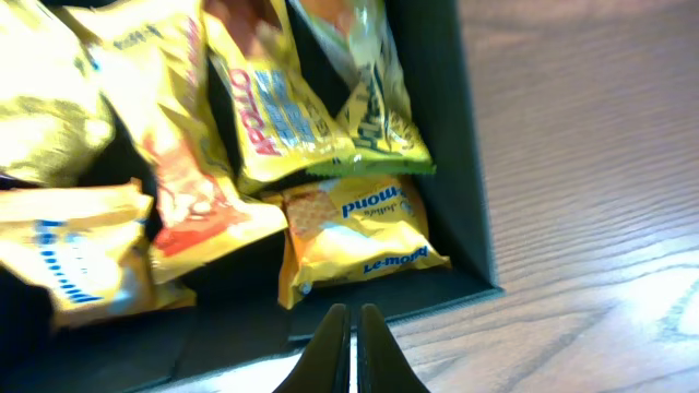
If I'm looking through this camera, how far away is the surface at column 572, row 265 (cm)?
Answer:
22.8 cm
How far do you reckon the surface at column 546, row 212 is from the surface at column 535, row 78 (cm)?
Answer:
8.2 cm
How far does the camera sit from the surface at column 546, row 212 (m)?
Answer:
0.220 m
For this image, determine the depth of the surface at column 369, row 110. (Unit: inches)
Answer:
5.8 in
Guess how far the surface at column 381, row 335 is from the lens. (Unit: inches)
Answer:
2.9 in
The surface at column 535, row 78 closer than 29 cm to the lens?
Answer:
Yes
